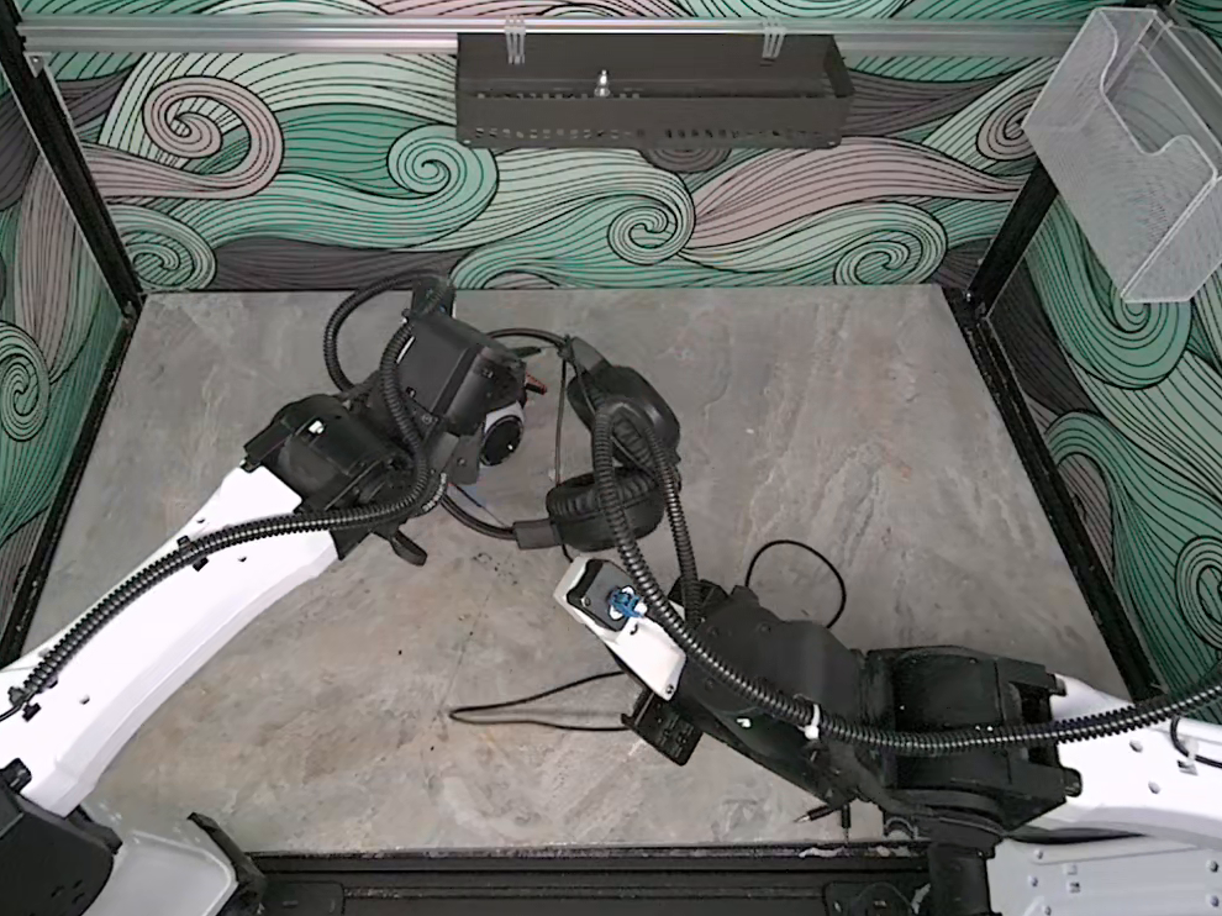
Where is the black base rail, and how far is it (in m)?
(586, 901), 0.769 m
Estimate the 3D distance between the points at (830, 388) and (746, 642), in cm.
77.6
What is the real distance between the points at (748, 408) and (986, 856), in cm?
57.1
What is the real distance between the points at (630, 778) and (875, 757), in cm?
44.3
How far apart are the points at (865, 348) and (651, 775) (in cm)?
64.7
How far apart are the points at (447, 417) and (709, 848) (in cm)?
53.3
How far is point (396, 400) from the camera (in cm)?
54.5
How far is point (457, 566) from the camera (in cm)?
97.5
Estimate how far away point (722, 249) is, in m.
1.242
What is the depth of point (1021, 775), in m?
0.417
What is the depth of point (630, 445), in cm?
71.1
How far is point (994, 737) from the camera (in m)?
0.427
